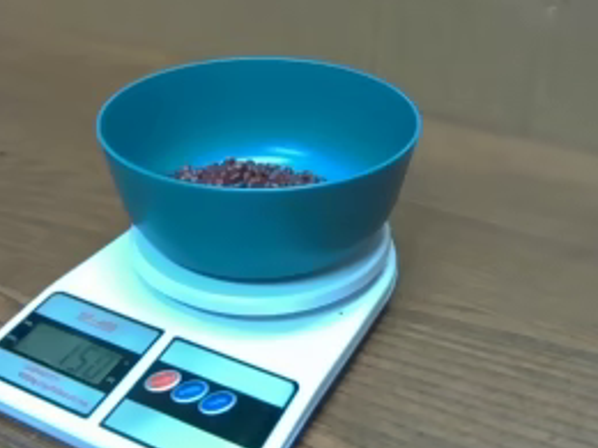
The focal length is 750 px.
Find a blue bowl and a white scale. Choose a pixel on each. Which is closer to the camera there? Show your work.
Blue bowl: at (307, 113), depth ≈ 46.7 cm
White scale: at (162, 364), depth ≈ 33.8 cm
Compare the depths: 33.8 < 46.7
Closer: white scale
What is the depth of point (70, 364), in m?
0.337
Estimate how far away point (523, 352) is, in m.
0.388
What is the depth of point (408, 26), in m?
0.657
